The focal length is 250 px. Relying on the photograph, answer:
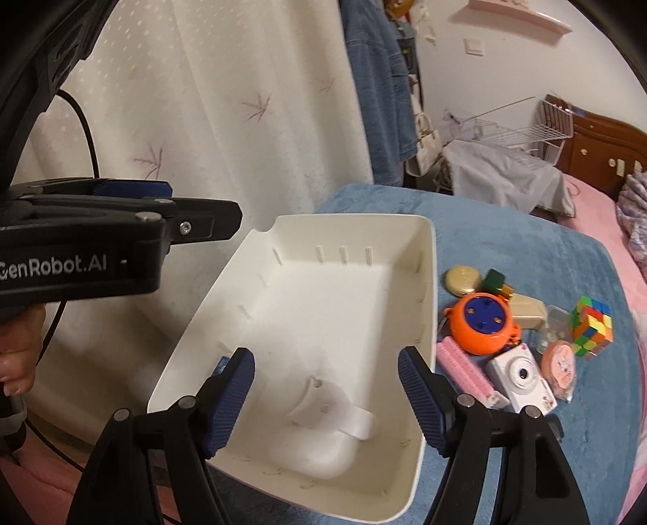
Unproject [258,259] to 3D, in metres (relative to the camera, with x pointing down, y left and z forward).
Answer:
(-0.035, 0.096, 0.340)

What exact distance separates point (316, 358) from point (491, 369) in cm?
19.4

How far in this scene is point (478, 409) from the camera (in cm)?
6.3

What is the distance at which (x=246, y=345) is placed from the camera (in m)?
0.301

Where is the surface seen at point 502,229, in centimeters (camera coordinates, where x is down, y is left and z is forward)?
(-10.0, -31.6, 36.0)

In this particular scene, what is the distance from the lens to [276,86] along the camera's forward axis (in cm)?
30.8

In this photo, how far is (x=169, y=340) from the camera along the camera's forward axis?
1.052 feet

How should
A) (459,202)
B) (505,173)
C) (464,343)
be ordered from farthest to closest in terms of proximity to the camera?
1. (505,173)
2. (459,202)
3. (464,343)

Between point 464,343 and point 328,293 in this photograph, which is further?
point 328,293

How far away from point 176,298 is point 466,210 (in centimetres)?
51.4

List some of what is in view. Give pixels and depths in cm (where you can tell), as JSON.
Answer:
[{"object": "colour cube", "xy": [591, 326]}, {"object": "gold compact", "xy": [464, 279], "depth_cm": 29.0}, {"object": "scoop", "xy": [323, 408], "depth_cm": 21.9}, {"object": "pink disc", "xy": [561, 366]}, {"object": "orange round reel", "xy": [483, 320], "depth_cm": 22.8}, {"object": "pink comb", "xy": [464, 372], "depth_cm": 21.0}]

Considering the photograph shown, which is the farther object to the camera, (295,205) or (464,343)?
(295,205)

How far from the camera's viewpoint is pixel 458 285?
28.8 centimetres

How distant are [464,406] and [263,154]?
0.422 metres

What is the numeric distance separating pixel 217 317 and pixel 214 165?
0.629 feet

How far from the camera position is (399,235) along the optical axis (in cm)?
30.2

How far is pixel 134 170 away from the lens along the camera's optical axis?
0.667 ft

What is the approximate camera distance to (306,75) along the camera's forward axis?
0.383 meters
